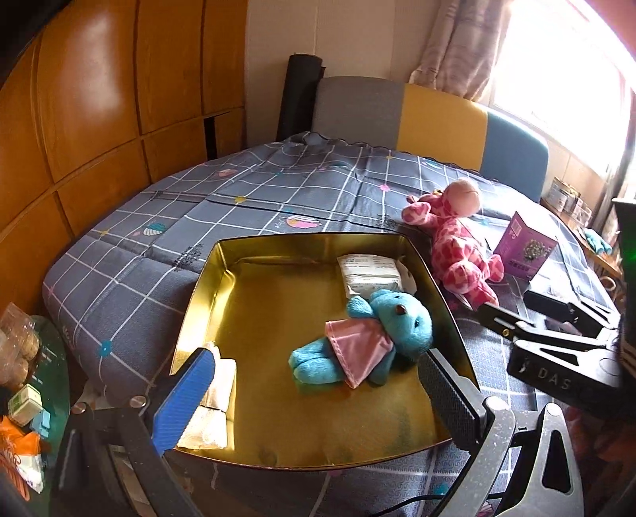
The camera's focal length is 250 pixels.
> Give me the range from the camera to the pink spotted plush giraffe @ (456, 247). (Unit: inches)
11.4
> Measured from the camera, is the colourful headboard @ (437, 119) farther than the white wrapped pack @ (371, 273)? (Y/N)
Y.
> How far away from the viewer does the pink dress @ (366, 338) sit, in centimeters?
22.8
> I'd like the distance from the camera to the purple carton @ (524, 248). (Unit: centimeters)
33.8
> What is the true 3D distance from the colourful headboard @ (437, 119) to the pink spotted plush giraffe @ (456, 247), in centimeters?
83.0
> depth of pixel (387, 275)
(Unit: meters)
0.306
